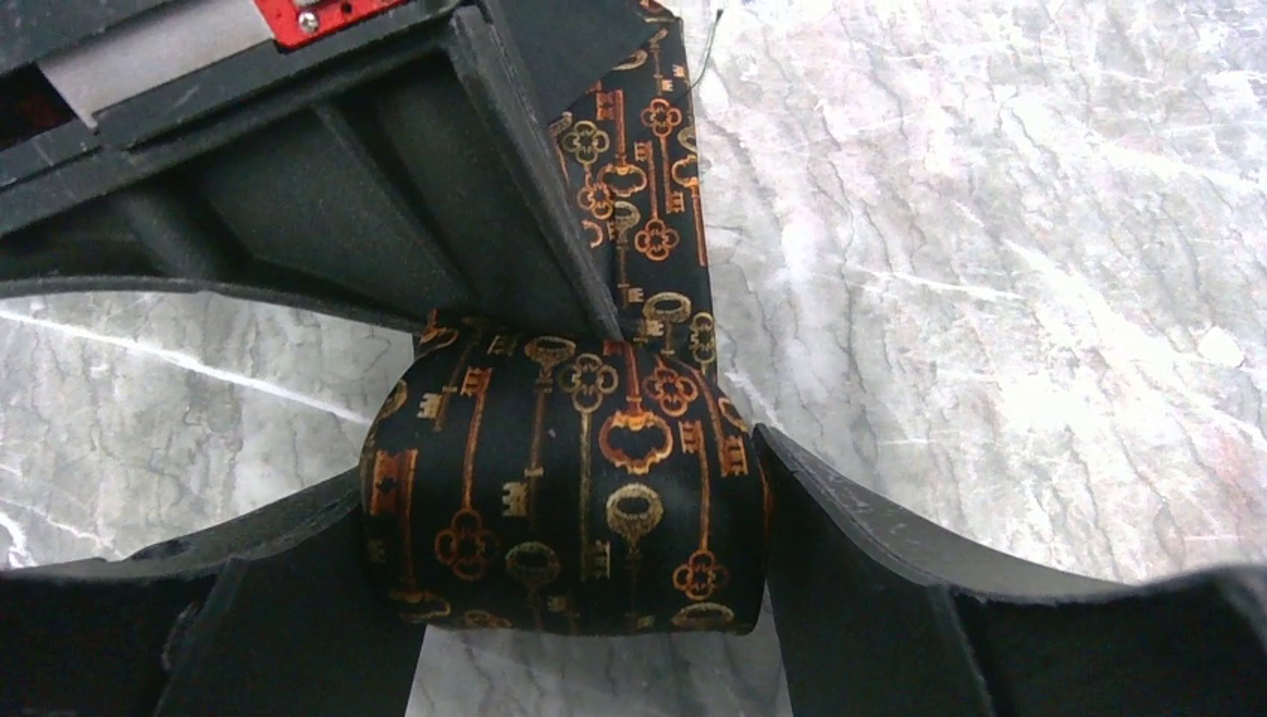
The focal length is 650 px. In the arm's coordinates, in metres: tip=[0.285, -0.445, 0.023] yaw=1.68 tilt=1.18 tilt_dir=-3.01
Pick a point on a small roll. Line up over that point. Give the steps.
Small roll: pixel (565, 492)
Spot straight below the gripper: (605, 438)
Gap right in the picture ≈ -0.002 m
Gap up in the picture ≈ -0.016 m
Picture right, in the arm's axes = (cos(yaw), sin(yaw)) = (cos(1.68), sin(1.68)) = (-0.109, 0.994)
Picture up, in the arm's axes = (-sin(yaw), cos(yaw)) = (-0.994, -0.109)
Move = gap right · picture right + gap up · picture up = -0.002 · (-0.109, 0.994) + (-0.016) · (-0.994, -0.109) = (0.016, 0.000) m
Target = tip + move = (0.285, -0.445) + (0.016, 0.000) = (0.301, -0.445) m
Length of the move = √(0.016² + 0.000²) = 0.016 m
Lined up already (within 0.02 m)? 0.016 < 0.02, so yes
